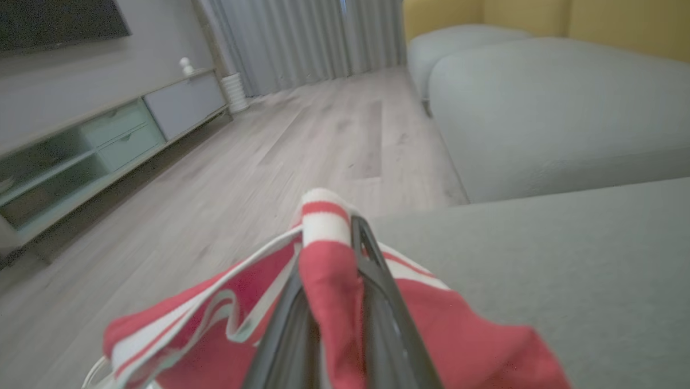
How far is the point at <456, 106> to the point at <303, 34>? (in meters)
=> approximately 2.921 meters
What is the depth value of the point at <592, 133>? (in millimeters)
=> approximately 469 millimeters
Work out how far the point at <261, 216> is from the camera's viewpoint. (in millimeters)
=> approximately 1154 millimeters
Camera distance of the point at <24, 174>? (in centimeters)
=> approximately 126.1 centimeters
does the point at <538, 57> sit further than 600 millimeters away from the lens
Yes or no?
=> yes
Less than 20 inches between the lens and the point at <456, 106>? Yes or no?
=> no
